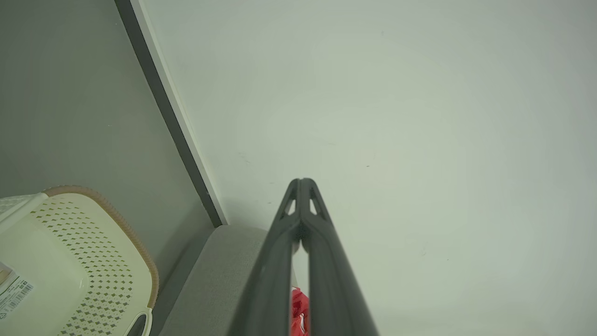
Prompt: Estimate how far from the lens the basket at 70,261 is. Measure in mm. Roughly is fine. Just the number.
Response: 388

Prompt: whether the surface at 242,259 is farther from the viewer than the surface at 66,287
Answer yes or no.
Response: yes

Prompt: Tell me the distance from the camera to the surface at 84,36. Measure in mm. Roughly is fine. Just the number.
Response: 433

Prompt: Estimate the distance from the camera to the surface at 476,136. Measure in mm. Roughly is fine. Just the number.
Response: 612

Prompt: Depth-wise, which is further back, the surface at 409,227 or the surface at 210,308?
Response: surface at 409,227

